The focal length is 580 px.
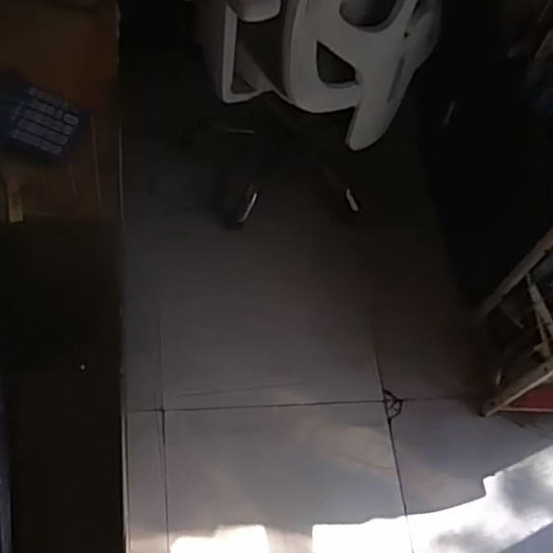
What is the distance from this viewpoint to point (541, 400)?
5.173 feet

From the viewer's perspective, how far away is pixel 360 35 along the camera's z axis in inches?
53.98

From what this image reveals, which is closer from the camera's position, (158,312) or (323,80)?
(323,80)

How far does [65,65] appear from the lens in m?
0.983

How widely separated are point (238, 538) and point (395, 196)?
1.071 m

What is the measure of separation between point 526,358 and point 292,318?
23.55 inches

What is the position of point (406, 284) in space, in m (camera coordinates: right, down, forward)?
(0.363, 0.041, 1.763)

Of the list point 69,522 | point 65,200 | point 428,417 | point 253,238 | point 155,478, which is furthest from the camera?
point 253,238

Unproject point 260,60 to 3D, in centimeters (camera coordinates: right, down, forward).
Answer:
(-4.7, -45.8, 140.3)

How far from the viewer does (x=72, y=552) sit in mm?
717

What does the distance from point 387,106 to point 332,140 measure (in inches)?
11.63

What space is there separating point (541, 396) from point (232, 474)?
818 millimetres

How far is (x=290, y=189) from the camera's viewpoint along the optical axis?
179.0 cm

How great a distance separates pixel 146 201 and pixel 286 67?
0.520m

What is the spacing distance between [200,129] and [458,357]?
3.099ft

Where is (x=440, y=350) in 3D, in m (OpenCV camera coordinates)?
(0.439, 0.216, 1.655)

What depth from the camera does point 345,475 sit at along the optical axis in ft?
4.739

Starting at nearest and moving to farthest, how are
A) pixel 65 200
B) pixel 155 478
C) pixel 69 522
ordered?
pixel 69 522 → pixel 65 200 → pixel 155 478

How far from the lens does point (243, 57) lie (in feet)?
4.760

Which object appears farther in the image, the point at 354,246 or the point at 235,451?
the point at 354,246

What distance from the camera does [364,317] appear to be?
5.597 ft

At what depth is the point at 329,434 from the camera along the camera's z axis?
1.500 m
